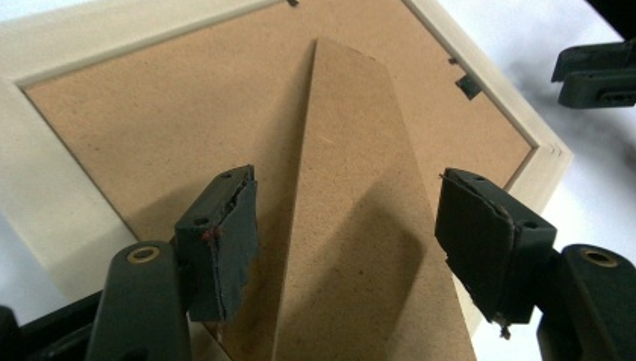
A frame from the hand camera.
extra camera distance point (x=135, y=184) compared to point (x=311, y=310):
3.9 centimeters
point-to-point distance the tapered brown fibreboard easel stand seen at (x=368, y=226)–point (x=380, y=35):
13.9 centimeters
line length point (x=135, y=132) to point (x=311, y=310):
9.3 centimeters
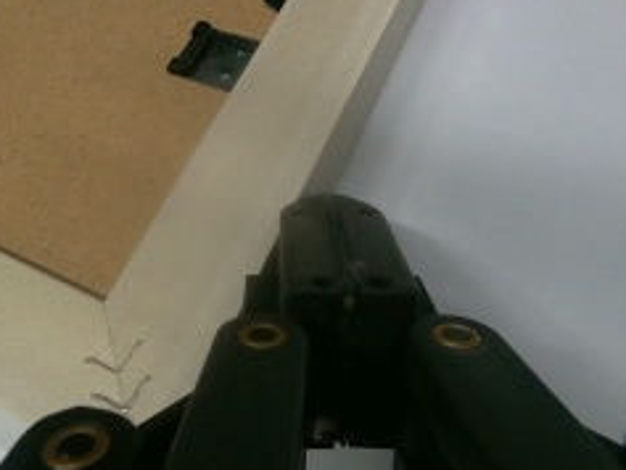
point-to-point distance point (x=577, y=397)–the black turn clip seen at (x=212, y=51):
9.8 centimeters
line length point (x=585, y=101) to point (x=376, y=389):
8.5 centimeters
